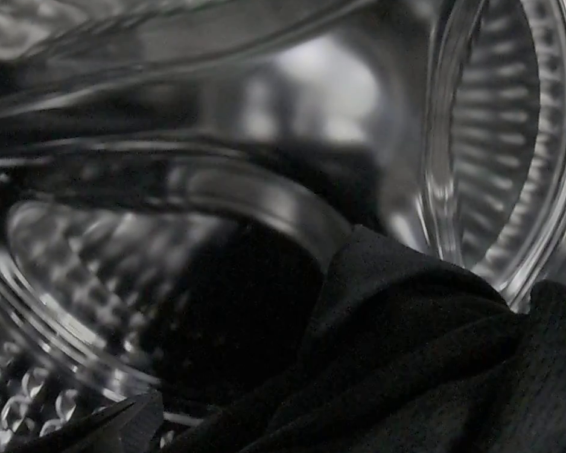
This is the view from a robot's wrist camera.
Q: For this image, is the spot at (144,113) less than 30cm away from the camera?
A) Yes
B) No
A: A) Yes
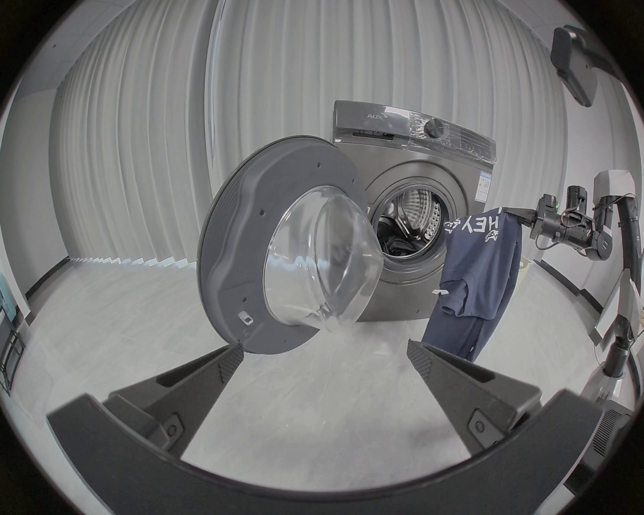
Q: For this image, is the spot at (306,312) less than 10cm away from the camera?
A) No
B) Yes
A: A) No
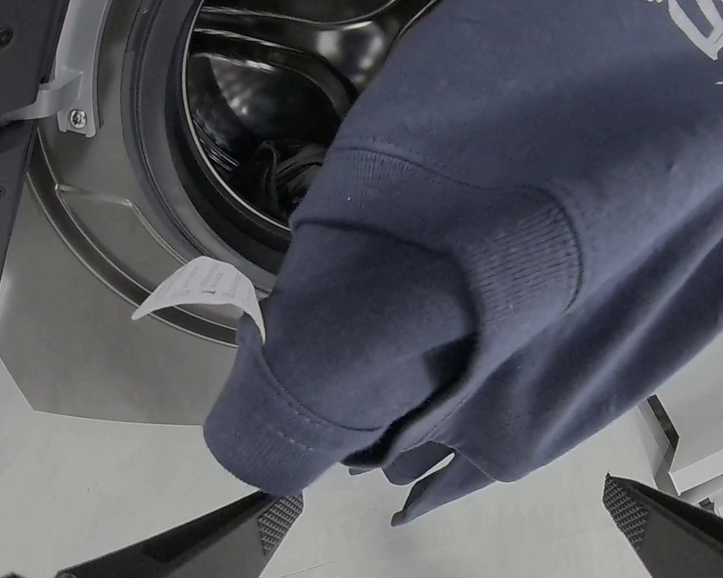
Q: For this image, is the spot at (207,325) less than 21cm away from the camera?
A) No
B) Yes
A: A) No
